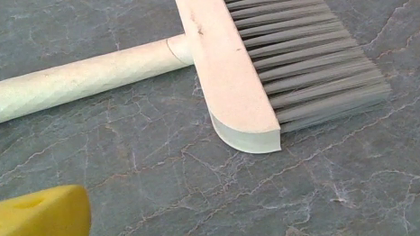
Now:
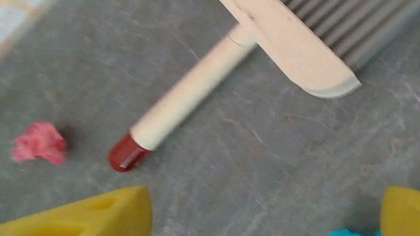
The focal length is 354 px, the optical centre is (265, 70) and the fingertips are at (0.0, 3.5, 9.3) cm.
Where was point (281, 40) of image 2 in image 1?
[219, 66]
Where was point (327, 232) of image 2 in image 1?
out of view
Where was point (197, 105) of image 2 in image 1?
[85, 96]
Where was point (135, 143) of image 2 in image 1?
out of view
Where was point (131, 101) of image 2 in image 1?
[12, 63]
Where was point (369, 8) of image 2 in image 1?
[321, 76]
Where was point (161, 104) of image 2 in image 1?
[44, 72]
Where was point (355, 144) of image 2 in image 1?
[244, 216]
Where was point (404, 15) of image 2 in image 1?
[354, 98]
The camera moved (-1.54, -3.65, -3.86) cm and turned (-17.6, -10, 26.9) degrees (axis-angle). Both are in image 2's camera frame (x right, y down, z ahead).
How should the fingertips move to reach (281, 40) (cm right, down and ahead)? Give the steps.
In image 1: (219, 66)
Lens distortion: small
Without the rotation = (219, 66) rotated by (17.6, 10, -26.9) degrees = (256, -34)
Shift in y = -34 - 40 = -74 px
Pixels from centre = -34 - 70 = -104 px
Depth = (focal length * move down - pixels from centre * move ahead) / shift = (354 * (-3.65) - (-104) * (-3.86)) / (-74) = (-1292.1 - 401.44) / (-74) = -1693.54 / (-74) = 22.9 cm
Right of the camera = (x - centre x) * depth / focal length = (281 - 265) * 22.9 / 354 = 1.0 cm
Down from the camera = (y - centre y) * depth / focal length = (40 - 70) * 22.9 / 354 = -1.9 cm
Offset = (right, down, depth) - fingertips = (1.0, -1.9, 22.9) - (0.0, 3.5, 9.3) = (1.0, -5.4, 13.6) cm
Is that point where the fingertips would close? no
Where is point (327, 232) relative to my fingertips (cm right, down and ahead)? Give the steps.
In image 1: out of view, so can't triangulate
Depth ~ 20.2 cm
Right of the camera = (x - centre x) * depth / focal length = (327 - 265) * 20.2 / 354 = 3.5 cm
Down from the camera = (y - centre y) * depth / focal length = (232 - 70) * 20.2 / 354 = 9.2 cm
Offset = (right, down, depth) - fingertips = (3.5, 9.2, 20.2) - (0.0, 3.5, 9.3) = (3.5, 5.7, 10.9) cm
Is that point where the fingertips would close? no
